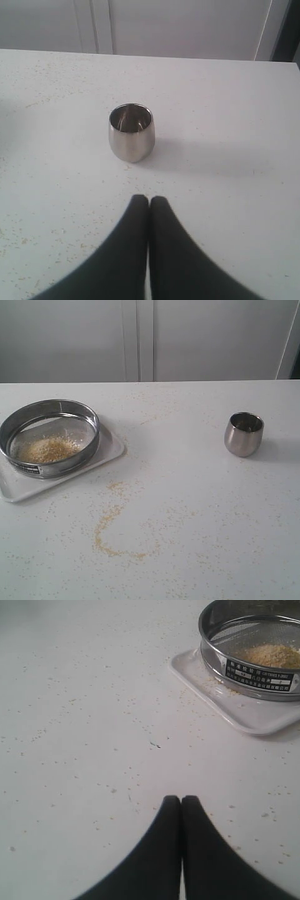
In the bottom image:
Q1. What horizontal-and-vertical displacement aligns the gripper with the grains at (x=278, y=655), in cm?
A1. 12.3 cm to the right / 3.1 cm up.

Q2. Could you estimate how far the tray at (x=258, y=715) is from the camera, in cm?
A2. 34.4 cm.

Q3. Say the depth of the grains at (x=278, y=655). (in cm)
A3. 37.6 cm.

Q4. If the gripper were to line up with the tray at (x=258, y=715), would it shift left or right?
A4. Right.

